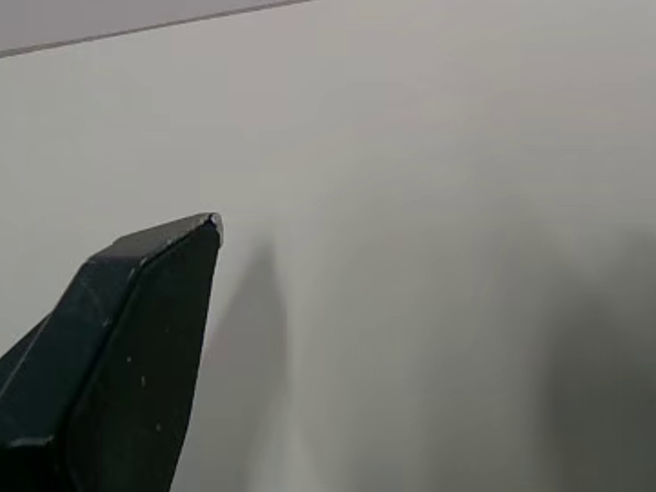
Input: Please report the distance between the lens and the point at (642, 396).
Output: The camera depth at the point at (642, 396) is 9.2 centimeters.
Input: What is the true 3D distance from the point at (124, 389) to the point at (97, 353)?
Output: The point at (97, 353) lies at a distance from the point at (124, 389) of about 0.6 centimeters.
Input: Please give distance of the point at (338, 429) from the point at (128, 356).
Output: Straight-line distance, the point at (338, 429) to the point at (128, 356): 3.9 centimeters.
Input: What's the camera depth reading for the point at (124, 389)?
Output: Relative to the camera, the point at (124, 389) sits at a depth of 6.9 centimeters.
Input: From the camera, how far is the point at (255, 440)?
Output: Relative to the camera, the point at (255, 440) sits at a depth of 10.2 centimeters.
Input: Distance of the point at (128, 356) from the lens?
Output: By my estimate, the point at (128, 356) is 7.0 centimeters from the camera.
